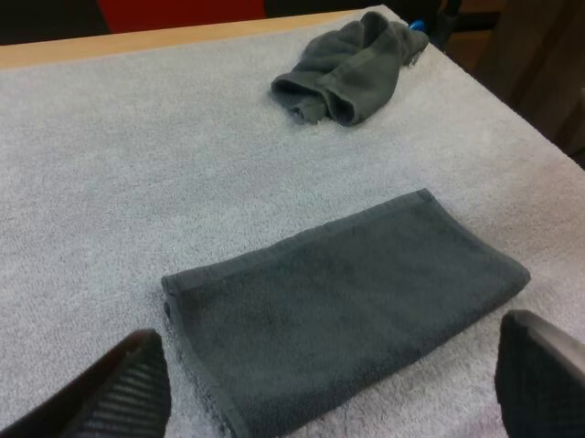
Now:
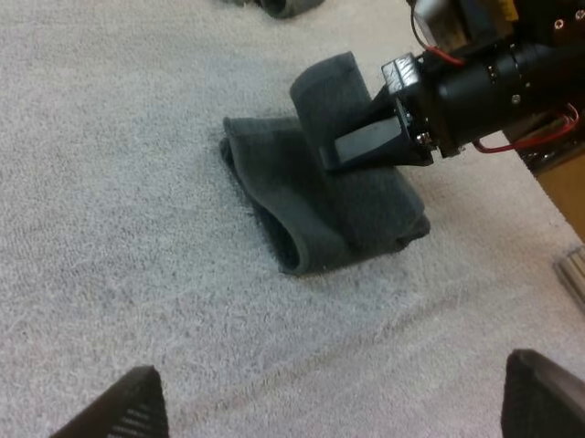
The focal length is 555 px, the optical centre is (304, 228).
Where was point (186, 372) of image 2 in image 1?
out of view
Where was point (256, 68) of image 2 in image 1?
[337, 175]
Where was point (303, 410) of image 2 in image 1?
out of view
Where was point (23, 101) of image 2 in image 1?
[148, 250]
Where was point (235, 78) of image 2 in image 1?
[319, 188]
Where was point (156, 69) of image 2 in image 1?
[251, 198]
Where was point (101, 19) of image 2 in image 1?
[201, 167]
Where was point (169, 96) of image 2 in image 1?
[265, 218]
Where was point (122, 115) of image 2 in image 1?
[228, 244]
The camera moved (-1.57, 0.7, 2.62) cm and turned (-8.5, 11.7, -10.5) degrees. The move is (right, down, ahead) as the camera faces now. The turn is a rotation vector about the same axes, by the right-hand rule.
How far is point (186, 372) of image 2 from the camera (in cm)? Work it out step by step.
In image 1: out of view, so can't triangulate
Depth ~ 28.8 cm
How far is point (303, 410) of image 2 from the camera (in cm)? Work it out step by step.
In image 1: out of view, so can't triangulate
Depth ~ 31.2 cm
